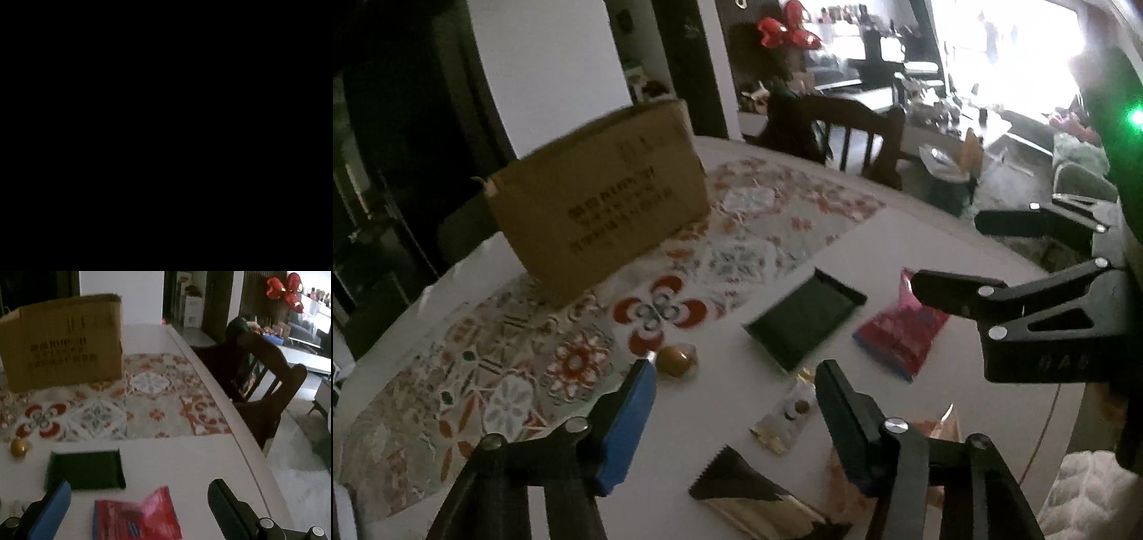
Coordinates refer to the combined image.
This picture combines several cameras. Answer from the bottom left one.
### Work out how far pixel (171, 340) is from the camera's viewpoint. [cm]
roughly 58.9cm

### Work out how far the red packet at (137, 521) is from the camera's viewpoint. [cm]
roughly 15.2cm

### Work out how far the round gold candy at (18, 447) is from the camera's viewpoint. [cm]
roughly 20.6cm

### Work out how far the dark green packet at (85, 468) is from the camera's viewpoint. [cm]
roughly 20.1cm

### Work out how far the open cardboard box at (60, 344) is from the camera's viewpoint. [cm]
roughly 30.0cm

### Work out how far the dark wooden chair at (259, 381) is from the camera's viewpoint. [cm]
roughly 51.7cm

